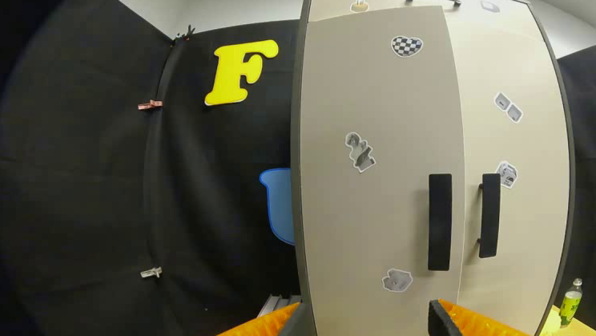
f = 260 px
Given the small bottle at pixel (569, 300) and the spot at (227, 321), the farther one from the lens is the spot at (227, 321).
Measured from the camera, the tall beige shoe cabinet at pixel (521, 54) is 11.5 in away.
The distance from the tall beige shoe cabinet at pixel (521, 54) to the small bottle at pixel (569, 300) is 30.8 in.
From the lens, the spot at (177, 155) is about 36.0 in away.
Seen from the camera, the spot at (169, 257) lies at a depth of 34.1 in.
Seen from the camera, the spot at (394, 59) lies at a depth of 14.1 in.
